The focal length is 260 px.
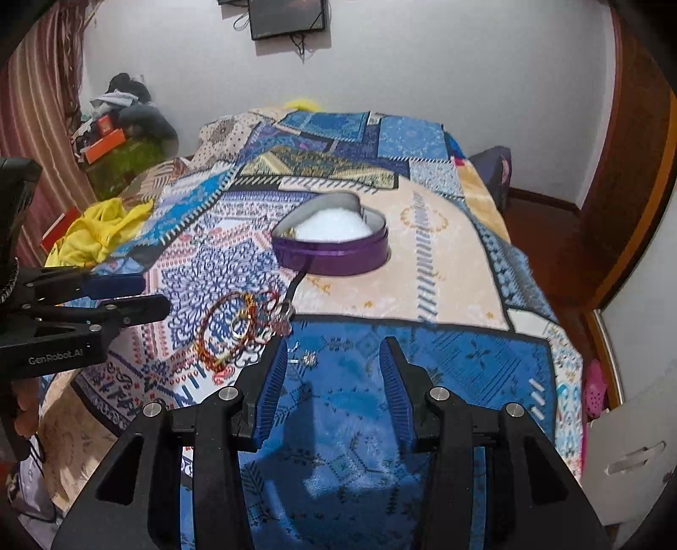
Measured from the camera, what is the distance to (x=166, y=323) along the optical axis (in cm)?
18.7

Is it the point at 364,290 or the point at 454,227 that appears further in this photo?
the point at 454,227

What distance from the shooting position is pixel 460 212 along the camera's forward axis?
11.26 inches

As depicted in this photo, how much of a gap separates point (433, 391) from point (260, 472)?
0.100 m

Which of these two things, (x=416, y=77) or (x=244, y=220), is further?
(x=416, y=77)

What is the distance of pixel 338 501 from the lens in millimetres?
91

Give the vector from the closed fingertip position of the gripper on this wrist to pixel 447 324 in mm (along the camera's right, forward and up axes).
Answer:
(77, 30, 7)

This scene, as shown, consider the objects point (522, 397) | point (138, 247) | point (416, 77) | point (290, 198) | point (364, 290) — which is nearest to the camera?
point (522, 397)

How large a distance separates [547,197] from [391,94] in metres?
1.325

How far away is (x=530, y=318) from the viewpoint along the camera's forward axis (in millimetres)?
160

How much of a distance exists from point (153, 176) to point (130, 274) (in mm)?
1101

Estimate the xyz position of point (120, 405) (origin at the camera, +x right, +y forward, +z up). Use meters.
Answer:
(-0.147, 0.124, -0.089)

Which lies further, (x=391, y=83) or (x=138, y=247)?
(x=391, y=83)

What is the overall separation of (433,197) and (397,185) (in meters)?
0.051

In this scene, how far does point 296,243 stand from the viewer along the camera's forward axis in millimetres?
208

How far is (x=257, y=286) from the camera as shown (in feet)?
0.716

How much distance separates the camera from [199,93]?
1.166m

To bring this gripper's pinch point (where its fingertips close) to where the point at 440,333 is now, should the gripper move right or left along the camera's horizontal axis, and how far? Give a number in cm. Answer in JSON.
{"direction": "right", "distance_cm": 7.0}

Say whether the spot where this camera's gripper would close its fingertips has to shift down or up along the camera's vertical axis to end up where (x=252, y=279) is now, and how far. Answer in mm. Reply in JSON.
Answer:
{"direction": "up", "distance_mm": 36}

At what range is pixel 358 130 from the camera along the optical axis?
2.280 feet

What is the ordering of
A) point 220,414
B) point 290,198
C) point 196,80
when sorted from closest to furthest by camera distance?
point 220,414 < point 290,198 < point 196,80

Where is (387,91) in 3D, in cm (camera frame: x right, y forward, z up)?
(31.6, 111.2, 101.1)

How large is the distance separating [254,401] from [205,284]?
18.1cm

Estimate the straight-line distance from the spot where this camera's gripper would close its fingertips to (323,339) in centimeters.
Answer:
3.9

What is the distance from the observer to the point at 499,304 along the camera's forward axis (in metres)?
0.172

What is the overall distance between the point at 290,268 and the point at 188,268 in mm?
114

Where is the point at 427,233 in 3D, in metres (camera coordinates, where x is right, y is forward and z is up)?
(0.097, 0.243, 0.045)
